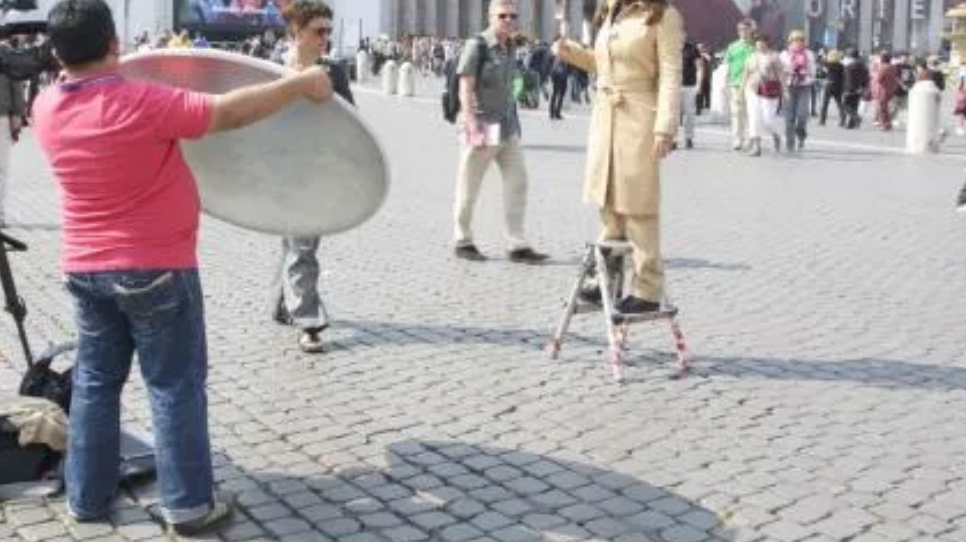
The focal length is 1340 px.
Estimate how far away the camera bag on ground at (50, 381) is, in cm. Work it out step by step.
Edges: (65, 341), (65, 413)
Actual span ≈ 26.2 cm
Span in the image = 413 − 341 = 72 px
Distance from the camera = focal length × actual span / span in the image = 1340 × 26.2 / 72 = 487.6 cm
